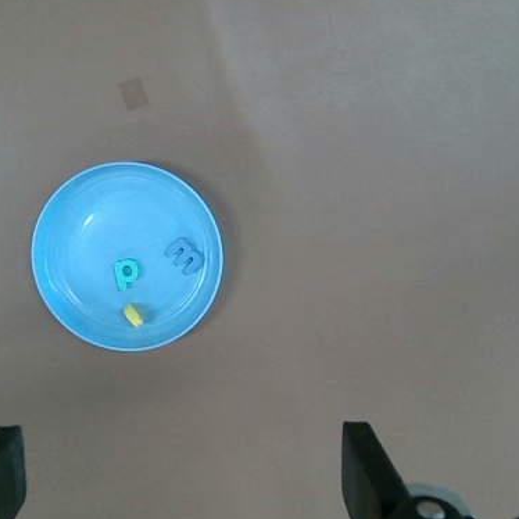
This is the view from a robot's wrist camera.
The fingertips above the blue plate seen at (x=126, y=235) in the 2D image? no
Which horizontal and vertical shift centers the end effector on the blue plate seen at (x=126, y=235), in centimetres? 8.8 cm to the left / 2.2 cm up
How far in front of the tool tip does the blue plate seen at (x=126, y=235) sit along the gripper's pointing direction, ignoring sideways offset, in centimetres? 41.0 cm
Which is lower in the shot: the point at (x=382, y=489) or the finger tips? the point at (x=382, y=489)
